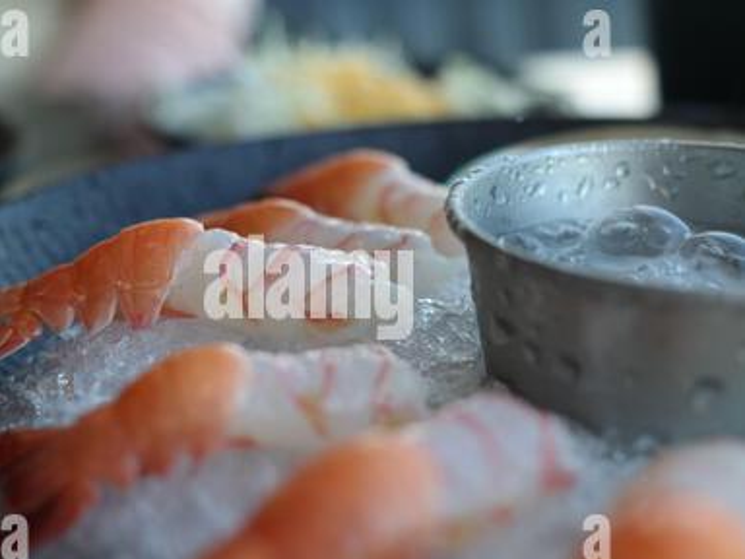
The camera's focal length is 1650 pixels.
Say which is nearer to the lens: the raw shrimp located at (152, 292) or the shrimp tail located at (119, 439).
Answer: the shrimp tail
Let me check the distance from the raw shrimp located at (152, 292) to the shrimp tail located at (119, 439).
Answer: approximately 6.0 centimeters
